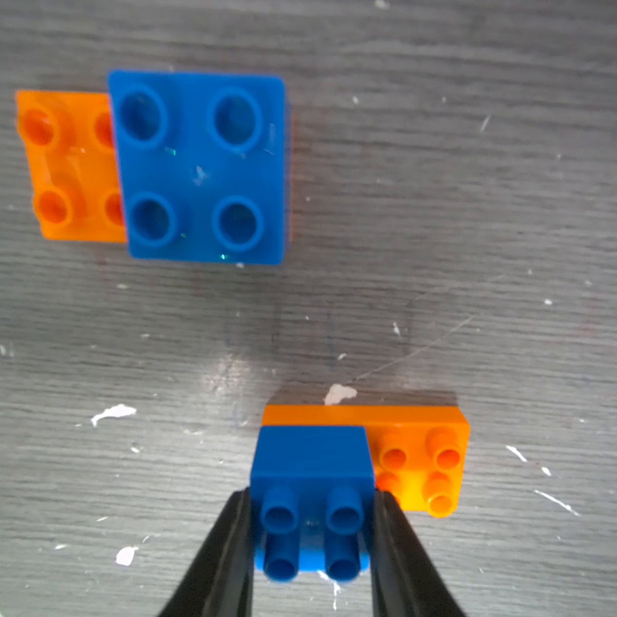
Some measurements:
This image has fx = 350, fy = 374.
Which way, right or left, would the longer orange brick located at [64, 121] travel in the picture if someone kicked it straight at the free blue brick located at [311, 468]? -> right
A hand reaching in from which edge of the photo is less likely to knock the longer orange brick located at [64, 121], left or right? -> right
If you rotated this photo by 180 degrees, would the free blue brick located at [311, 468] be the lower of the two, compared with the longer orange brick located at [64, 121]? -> no
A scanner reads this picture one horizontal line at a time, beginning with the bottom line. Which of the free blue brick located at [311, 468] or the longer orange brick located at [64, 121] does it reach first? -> the free blue brick
